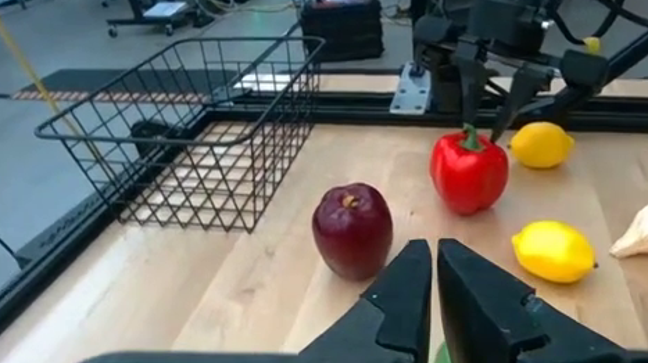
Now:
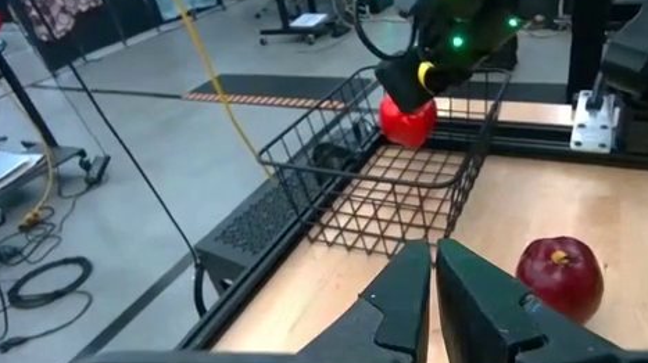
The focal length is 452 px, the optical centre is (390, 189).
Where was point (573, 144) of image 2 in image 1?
[392, 108]
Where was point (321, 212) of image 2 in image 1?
[136, 192]
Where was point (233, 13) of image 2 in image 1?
[74, 1]
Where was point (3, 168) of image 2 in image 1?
out of view
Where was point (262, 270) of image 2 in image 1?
[57, 257]
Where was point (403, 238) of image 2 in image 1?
[221, 208]
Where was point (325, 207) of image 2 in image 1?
[141, 186]
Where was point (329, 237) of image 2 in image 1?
[142, 216]
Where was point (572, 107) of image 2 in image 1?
[399, 76]
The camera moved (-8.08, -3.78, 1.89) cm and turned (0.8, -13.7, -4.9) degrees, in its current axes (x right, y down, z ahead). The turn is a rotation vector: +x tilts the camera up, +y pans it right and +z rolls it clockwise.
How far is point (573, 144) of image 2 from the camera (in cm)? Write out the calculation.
Match in image 1: (392, 108)
Lens distortion: small
Corrected for the turn = (392, 108) rotated by (-0.8, 13.7, 4.9) degrees = (509, 117)
Parallax in x = 509 − 573 = -64 px
Pixels from centre = 509 − 390 = 119 px
Depth = (focal length × move right − pixels from centre × move ahead) ÷ parallax = (452 × (-8.08) − 119 × 1.89) ÷ (-64) = (-3652.16 − 224.91) ÷ (-64) = -3877.07 ÷ (-64) = 60.6 cm
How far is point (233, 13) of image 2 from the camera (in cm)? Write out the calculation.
Match in image 1: (74, 1)
Lens distortion: small
Corrected for the turn = (74, 1) rotated by (-0.8, 13.7, 4.9) degrees = (229, 11)
Parallax in x = 229 − 233 = -4 px, too small to triangulate
Depth ≈ 585.9 cm
